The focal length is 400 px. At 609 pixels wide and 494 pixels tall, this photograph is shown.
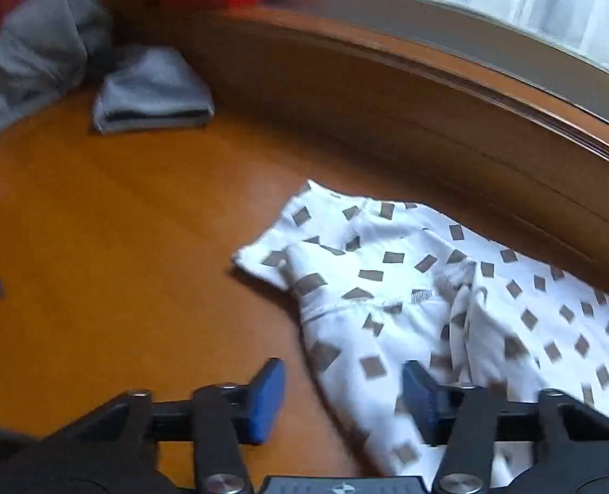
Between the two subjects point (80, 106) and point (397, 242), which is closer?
point (397, 242)

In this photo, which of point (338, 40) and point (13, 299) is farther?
point (338, 40)

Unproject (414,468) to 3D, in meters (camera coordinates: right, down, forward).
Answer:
(0.038, 0.080, 0.126)

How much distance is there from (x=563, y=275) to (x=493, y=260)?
0.060 meters

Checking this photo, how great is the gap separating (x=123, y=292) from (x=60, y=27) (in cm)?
38.5

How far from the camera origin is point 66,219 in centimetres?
23.6

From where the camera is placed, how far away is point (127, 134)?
33.4 centimetres

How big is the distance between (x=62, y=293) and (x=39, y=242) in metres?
0.053

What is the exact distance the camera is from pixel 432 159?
314mm

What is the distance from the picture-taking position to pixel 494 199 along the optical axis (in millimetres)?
298

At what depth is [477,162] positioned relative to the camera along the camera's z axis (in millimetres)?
293

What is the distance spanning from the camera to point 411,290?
20.1cm

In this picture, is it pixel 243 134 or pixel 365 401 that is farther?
pixel 243 134

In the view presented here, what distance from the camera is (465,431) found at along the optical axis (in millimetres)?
69

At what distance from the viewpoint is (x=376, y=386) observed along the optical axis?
0.510 feet

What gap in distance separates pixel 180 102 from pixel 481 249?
0.295m

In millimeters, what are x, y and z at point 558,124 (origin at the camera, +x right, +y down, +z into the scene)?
(179, -92, 238)

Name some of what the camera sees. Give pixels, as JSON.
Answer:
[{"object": "patterned white garment", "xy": [458, 315]}]
